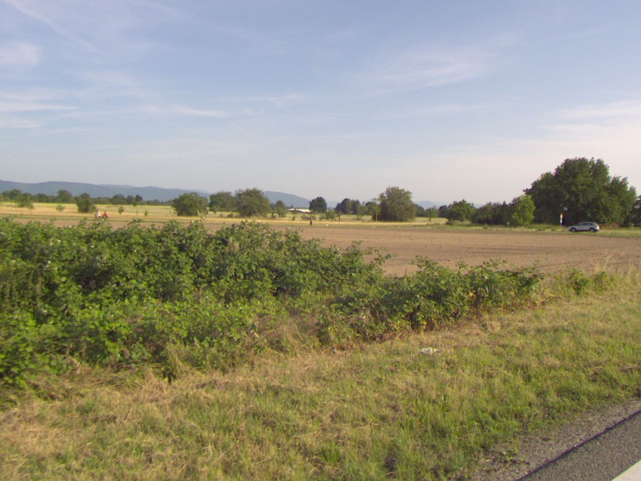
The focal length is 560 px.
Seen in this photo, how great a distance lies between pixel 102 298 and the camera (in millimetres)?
10552

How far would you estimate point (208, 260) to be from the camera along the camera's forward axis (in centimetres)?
1233

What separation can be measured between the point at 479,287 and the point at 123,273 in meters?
7.18

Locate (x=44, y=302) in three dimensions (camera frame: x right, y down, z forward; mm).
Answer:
(-5425, 1174, 10804)

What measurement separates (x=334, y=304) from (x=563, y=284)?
758cm

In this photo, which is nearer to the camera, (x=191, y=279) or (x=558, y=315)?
(x=558, y=315)

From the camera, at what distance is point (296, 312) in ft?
32.3

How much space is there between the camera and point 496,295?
1084cm

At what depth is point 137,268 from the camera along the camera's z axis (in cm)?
1249

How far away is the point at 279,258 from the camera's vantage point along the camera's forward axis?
12.9 meters

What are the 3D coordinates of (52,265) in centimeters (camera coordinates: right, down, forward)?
(-566, 49, 1158)

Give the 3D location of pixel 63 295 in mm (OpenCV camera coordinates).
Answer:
(-4898, 1001, 10491)

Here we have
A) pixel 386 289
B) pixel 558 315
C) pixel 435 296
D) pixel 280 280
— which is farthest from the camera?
pixel 280 280

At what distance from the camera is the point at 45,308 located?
9.97 m

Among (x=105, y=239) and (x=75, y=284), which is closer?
(x=75, y=284)

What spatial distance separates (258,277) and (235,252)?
31.9 inches

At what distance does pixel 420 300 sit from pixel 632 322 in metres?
3.13

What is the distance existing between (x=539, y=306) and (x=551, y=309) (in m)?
1.48

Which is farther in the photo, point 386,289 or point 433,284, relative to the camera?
point 386,289

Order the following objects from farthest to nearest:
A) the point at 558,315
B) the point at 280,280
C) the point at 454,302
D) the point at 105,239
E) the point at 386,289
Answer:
the point at 105,239, the point at 280,280, the point at 386,289, the point at 454,302, the point at 558,315

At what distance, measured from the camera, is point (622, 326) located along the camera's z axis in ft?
27.3

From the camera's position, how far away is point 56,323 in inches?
404

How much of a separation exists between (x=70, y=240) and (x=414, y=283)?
7.98 m
